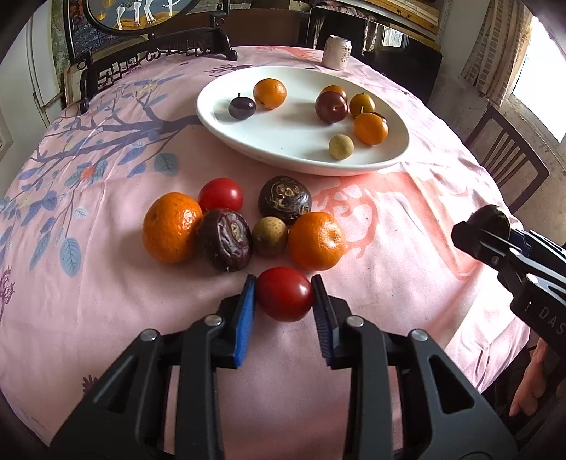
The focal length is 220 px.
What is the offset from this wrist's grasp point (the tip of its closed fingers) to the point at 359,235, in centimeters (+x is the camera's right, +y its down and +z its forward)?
(6.1, -2.6, 3.5)

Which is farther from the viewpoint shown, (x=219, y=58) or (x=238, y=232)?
(x=219, y=58)

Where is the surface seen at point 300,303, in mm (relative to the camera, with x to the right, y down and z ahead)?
(9, 40, 104)

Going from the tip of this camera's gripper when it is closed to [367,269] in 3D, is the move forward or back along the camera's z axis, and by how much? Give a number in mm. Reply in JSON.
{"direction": "forward", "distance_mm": 19}

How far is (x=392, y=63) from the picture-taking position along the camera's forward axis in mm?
1365

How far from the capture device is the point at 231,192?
0.474ft

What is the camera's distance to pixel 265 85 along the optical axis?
215 millimetres

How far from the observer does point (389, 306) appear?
5.26 inches

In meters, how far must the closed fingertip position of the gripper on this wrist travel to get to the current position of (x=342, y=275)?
0.044

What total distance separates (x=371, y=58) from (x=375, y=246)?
2606 mm

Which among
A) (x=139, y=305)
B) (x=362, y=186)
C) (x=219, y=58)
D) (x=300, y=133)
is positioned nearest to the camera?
(x=139, y=305)

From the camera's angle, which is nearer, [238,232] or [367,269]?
[238,232]

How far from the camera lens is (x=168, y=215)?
0.373 ft

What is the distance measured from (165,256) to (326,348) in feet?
0.329

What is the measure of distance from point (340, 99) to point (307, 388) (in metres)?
0.271

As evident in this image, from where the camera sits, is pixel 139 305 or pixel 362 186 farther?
pixel 362 186

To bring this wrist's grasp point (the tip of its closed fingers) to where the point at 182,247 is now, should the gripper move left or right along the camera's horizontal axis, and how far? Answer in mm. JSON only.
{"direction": "left", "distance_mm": 57}

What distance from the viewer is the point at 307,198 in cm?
15.8

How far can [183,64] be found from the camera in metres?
0.379

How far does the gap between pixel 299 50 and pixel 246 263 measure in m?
0.706

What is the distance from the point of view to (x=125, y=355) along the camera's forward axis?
1.99 inches

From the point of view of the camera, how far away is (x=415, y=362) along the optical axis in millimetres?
52

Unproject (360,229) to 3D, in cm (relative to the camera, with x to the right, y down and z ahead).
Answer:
(6.3, 0.4, 16.9)

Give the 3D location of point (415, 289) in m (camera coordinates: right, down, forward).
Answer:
(0.104, 0.051, 0.142)

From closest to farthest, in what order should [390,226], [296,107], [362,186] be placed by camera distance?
[390,226]
[362,186]
[296,107]

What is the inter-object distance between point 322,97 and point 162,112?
0.211m

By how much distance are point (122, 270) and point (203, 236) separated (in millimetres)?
76
